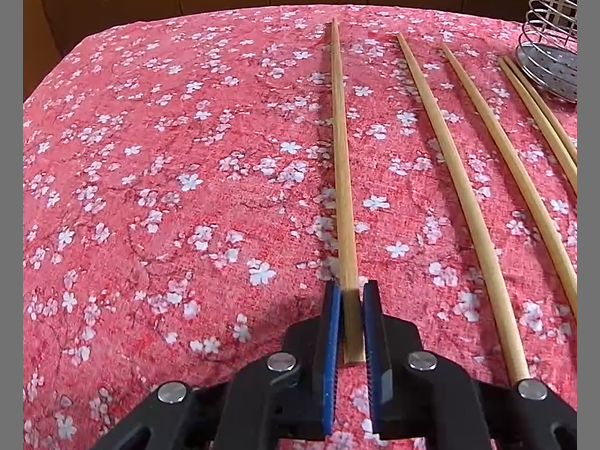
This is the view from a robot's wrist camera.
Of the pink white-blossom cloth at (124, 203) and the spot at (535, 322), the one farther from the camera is the pink white-blossom cloth at (124, 203).
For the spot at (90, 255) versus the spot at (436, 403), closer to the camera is the spot at (436, 403).
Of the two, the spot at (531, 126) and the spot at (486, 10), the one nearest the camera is the spot at (531, 126).
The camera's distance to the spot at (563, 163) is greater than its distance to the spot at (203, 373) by 3.6 cm.
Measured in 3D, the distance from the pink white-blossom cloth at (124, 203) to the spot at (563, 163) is 23.7 cm.
